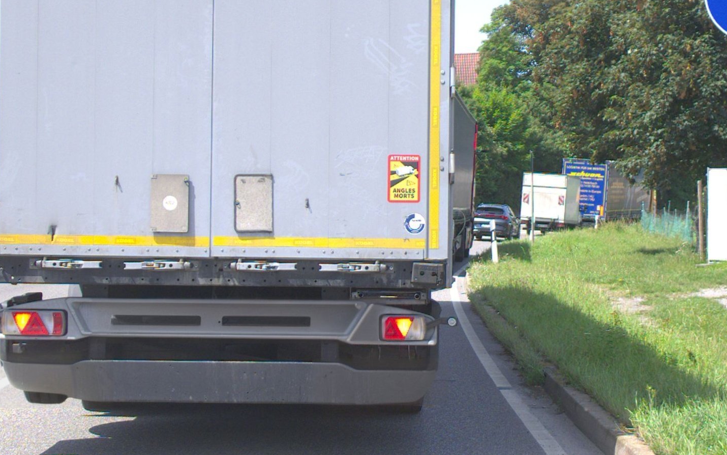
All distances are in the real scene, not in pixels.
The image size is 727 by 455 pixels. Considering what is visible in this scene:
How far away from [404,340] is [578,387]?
3636 mm

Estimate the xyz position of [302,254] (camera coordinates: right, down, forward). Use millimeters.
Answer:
(-321, 140, 9132)

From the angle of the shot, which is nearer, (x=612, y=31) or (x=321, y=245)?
(x=321, y=245)

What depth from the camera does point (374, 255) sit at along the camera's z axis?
912 cm

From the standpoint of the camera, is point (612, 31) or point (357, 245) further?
point (612, 31)

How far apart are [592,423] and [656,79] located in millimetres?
27103

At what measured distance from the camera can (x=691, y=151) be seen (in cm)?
3597

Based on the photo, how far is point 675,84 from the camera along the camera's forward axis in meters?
36.0

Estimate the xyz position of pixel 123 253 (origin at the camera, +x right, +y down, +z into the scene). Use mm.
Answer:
(-1270, 135, 9194)

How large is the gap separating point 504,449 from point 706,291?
1835cm

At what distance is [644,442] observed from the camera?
32.0 feet

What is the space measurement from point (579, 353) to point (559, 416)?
2.03m

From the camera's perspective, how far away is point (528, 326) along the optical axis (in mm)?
18301

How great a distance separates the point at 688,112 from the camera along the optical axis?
37059mm

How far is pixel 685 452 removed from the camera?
29.1ft

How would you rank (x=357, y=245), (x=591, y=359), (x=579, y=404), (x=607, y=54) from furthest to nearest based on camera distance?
(x=607, y=54) > (x=591, y=359) > (x=579, y=404) > (x=357, y=245)

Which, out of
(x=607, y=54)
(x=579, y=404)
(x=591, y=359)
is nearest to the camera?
(x=579, y=404)

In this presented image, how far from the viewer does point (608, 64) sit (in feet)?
145

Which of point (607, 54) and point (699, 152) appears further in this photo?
point (607, 54)

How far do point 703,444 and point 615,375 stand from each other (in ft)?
10.8

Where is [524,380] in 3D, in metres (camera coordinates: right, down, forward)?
(1.33, 1.26, 14.48)

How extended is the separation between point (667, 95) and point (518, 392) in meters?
23.2

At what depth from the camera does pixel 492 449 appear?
10487mm
